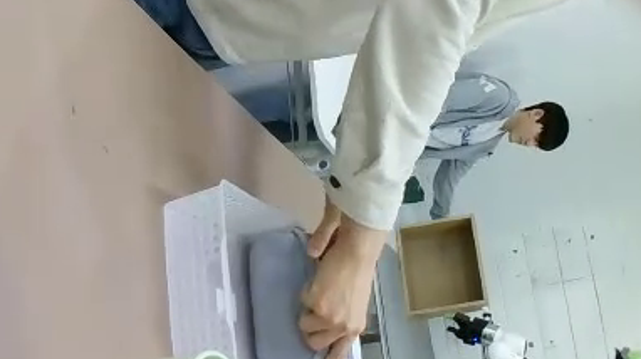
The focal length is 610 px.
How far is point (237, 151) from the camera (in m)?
0.818
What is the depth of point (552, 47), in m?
3.041
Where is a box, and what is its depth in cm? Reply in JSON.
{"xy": [440, 250], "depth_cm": 236.3}
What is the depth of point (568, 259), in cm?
347.0
